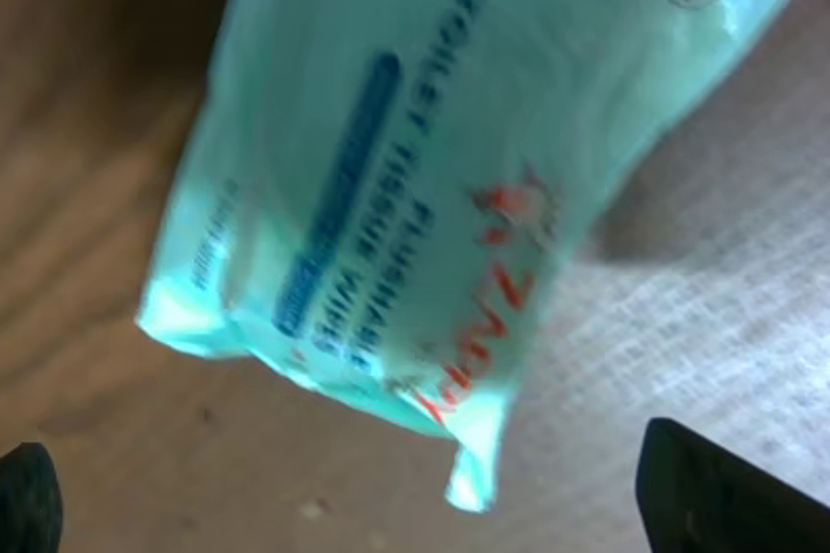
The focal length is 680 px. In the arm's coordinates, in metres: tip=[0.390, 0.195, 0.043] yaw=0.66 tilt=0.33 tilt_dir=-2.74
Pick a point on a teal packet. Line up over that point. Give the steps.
Teal packet: at (489, 21)
Spot straight below the gripper: (411, 336)
Error right in the picture: about 0.014 m
Error up in the picture: about 0.062 m
Picture right, in the arm's axes = (cos(yaw), sin(yaw)) = (cos(0.66), sin(0.66)) = (0.790, 0.613)
Picture up, in the arm's axes = (-sin(yaw), cos(yaw)) = (-0.613, 0.790)
Move = error right * picture right + error up * picture up = 0.014 * (0.790, 0.613) + 0.062 * (-0.613, 0.790) = (-0.027, 0.058) m
Target = tip + move = (0.390, 0.195) + (-0.027, 0.058) = (0.363, 0.253) m
Length of the move = sqrt((-0.027)^2 + 0.058^2) = 0.064 m
Lined up to begin with (within 0.02 m)? 0.064 >= 0.02, so no
